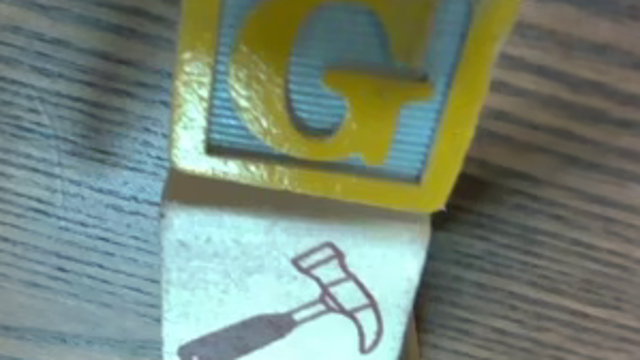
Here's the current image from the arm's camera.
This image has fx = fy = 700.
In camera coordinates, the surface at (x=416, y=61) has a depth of 0.07 m.
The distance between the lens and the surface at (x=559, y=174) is 0.11 m.
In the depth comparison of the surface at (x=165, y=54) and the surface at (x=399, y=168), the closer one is the surface at (x=399, y=168).
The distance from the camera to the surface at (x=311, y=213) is 0.08 m.
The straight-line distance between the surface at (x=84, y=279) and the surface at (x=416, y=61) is 0.08 m.
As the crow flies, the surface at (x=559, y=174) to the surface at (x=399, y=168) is 0.05 m.
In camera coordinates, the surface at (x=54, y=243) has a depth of 0.12 m.
